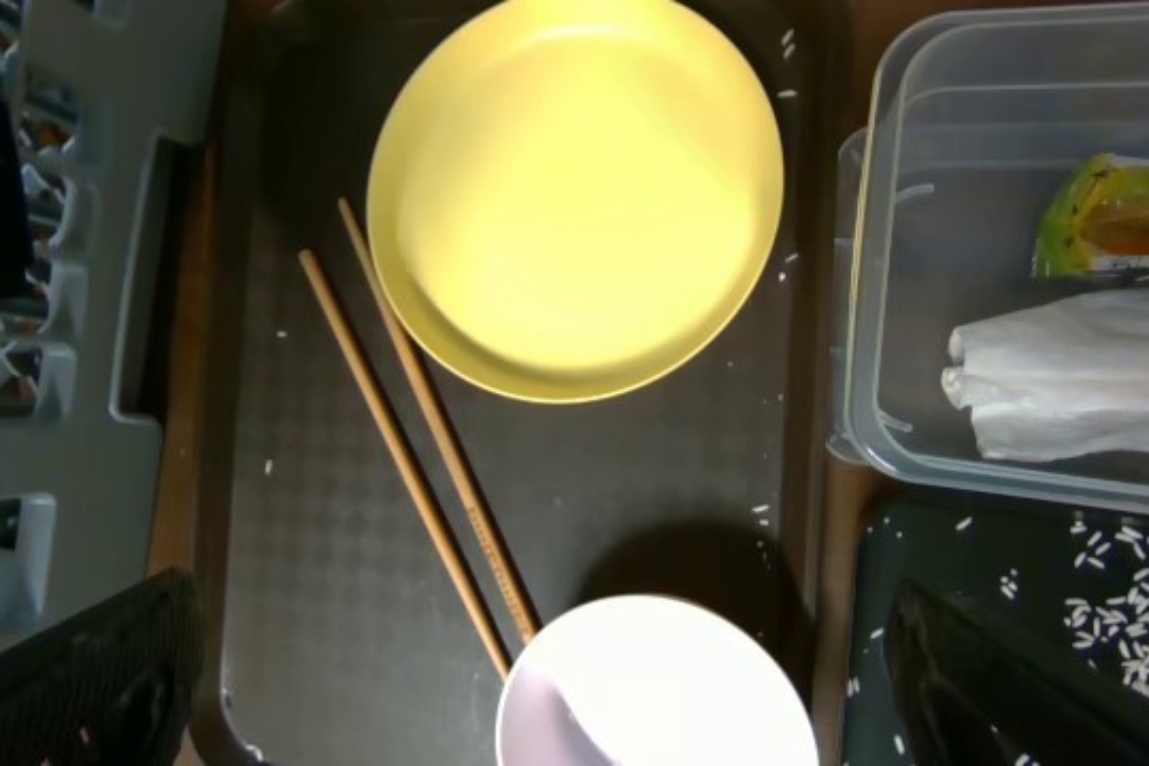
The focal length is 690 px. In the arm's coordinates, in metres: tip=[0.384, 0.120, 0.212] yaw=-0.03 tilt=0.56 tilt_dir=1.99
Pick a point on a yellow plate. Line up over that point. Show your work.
Yellow plate: at (577, 181)
Going straight down, the gripper lands at: (666, 494)
Gap right in the picture: about -0.039 m
Gap up in the picture: about 0.142 m
Picture right, in the arm's axes = (cos(yaw), sin(yaw)) = (cos(-0.03), sin(-0.03)) = (1.000, -0.030)
Picture up, in the arm's axes = (-sin(yaw), cos(yaw)) = (0.030, 1.000)
Move = gap right * picture right + gap up * picture up = -0.039 * (1.000, -0.030) + 0.142 * (0.030, 1.000) = (-0.035, 0.143) m
Target = tip + move = (0.384, 0.120) + (-0.035, 0.143) = (0.349, 0.263) m
Distance to move = sqrt((-0.035)^2 + 0.143^2) = 0.147 m
Lined up before moving (within 0.02 m)? 0.147 >= 0.02, so no
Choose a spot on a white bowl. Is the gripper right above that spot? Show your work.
White bowl: at (643, 688)
Going straight down, the gripper lands at: (666, 494)
Gap right in the picture: about -0.010 m
Gap up in the picture: about -0.083 m
Picture right, in the arm's axes = (cos(yaw), sin(yaw)) = (cos(-0.03), sin(-0.03)) = (1.000, -0.030)
Picture up, in the arm's axes = (-sin(yaw), cos(yaw)) = (0.030, 1.000)
Move = gap right * picture right + gap up * picture up = -0.010 * (1.000, -0.030) + (-0.083) * (0.030, 1.000) = (-0.012, -0.083) m
Target = tip + move = (0.384, 0.120) + (-0.012, -0.083) = (0.372, 0.037) m
Distance to move = sqrt((-0.012)^2 + (-0.083)^2) = 0.084 m
Lined up (within 0.02 m)? 0.084 >= 0.02, so no
